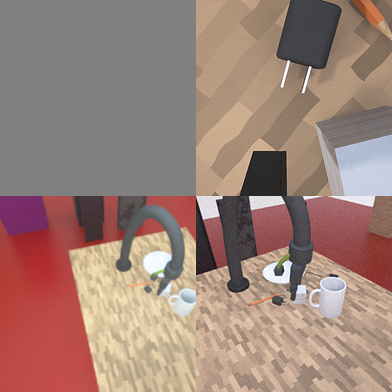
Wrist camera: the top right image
1. Checking: how far is the block at (371, 152) from my camera right now?
Approximately 9.7 centimetres.
2. When you look at this photo, can you tell me which of the two, the plug at (308, 35) or the spot at pixel (253, 16), is positioned farther away from the camera that took it?
The spot at pixel (253, 16).
3. Is the spot at pixel (299, 110) nearer than 30 centimetres to the camera or not? (yes/no)
Yes.
4. As seen in the photo, which lies farther from the camera: the spot at pixel (335, 180) or the spot at pixel (209, 118)?
The spot at pixel (209, 118).
5. What distance is the spot at pixel (217, 13) from the camera at?
Approximately 13.2 centimetres.
